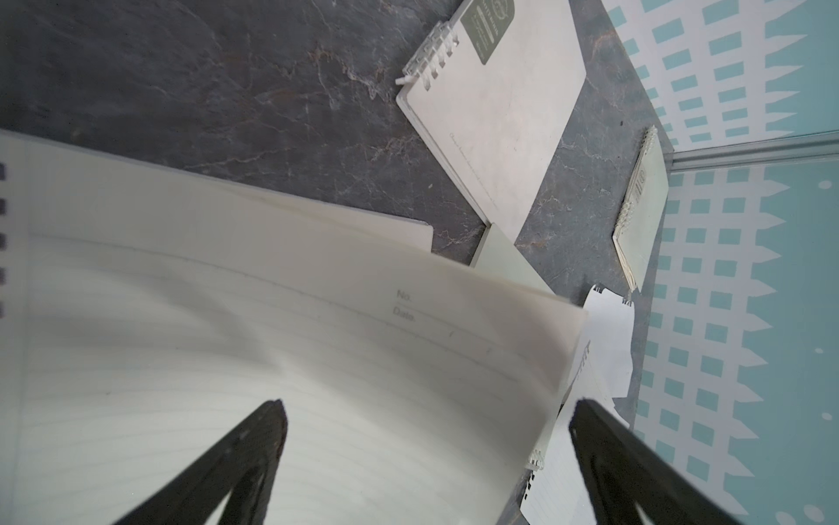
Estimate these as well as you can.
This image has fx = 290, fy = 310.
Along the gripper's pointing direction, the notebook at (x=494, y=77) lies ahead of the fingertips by 19.2 centimetres.
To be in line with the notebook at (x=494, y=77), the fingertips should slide 5.3 centimetres right.
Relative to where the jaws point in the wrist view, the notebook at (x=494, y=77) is 10.0 centimetres up.
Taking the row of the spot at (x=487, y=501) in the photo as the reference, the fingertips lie above it.
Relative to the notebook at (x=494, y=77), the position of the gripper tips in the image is lower.
